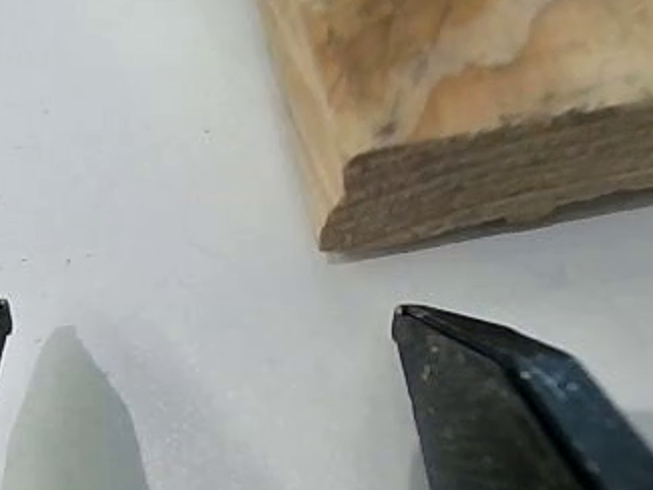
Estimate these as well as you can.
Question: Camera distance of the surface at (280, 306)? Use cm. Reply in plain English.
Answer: Measured from the camera, the surface at (280, 306) is 10.4 cm away.

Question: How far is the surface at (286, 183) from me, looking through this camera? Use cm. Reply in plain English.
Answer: The surface at (286, 183) appears at a camera distance of 11.7 cm.

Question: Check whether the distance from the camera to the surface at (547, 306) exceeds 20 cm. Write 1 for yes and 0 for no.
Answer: 0

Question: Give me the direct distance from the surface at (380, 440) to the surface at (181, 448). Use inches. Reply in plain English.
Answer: The Euclidean distance from the surface at (380, 440) to the surface at (181, 448) measures 1.2 in.

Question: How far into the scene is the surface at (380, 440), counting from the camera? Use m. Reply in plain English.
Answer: Along the camera's viewing axis, the surface at (380, 440) is 0.094 m out.

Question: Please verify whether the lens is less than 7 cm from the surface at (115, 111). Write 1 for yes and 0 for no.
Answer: 0

